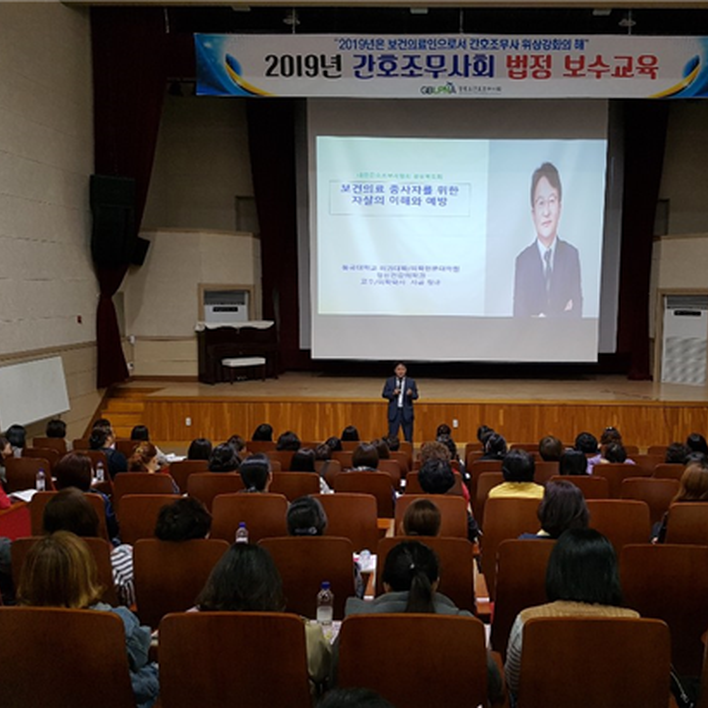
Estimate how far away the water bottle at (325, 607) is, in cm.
272.9
